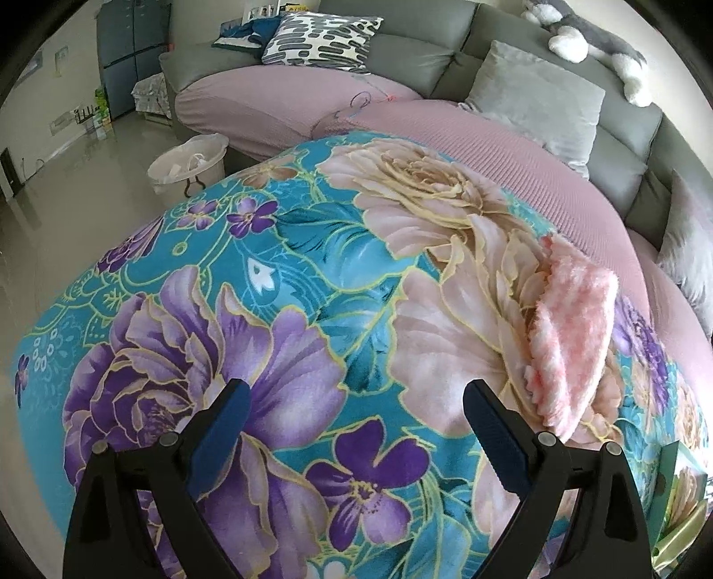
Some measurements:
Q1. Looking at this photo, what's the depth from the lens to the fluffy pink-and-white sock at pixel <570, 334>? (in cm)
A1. 16.3 cm.

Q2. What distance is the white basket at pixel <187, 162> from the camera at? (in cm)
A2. 60.0 cm.

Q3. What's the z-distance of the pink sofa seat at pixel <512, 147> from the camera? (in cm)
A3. 42.5 cm.

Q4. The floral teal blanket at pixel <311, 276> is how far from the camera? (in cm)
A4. 18.1 cm.

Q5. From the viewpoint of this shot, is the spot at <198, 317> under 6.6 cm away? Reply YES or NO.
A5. NO.

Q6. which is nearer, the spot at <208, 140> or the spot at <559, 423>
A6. The spot at <559, 423>.

